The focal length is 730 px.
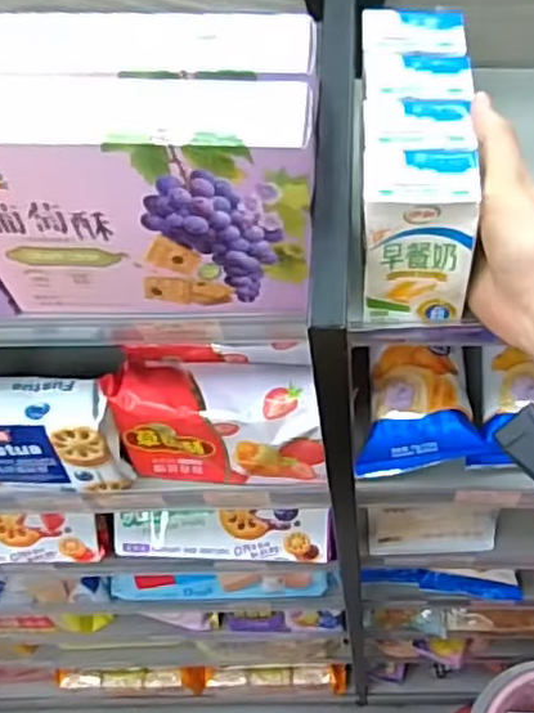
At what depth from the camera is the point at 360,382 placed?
0.644 meters

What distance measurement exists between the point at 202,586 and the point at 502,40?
0.675 meters

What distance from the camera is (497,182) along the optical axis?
1.336 feet

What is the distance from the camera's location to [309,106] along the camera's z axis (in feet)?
1.350

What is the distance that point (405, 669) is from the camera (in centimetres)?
139.4

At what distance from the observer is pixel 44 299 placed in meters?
0.513

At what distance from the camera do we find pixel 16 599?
94.0 cm

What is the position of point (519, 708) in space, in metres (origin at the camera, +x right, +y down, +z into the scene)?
(0.378, 0.530, 0.997)

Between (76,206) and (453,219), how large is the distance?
21.0cm

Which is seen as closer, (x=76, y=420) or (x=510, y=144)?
(x=510, y=144)

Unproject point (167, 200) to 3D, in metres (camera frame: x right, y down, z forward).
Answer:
(-0.051, -0.082, 0.429)

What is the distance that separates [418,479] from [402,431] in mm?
47

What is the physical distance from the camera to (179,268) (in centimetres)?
47.1

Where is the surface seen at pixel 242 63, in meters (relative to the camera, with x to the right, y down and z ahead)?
(-0.010, -0.157, 0.436)

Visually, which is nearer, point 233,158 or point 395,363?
point 233,158

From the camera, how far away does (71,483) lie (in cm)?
61.5

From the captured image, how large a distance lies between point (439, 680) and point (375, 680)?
5.23 inches

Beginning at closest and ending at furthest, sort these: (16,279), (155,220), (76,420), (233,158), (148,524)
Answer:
(233,158), (155,220), (16,279), (76,420), (148,524)

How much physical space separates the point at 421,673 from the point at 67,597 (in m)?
0.798

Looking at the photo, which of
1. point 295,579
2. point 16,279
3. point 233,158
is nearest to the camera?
point 233,158

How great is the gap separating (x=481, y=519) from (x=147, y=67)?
52.8 centimetres

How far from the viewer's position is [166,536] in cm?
75.2

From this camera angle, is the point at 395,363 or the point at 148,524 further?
the point at 148,524
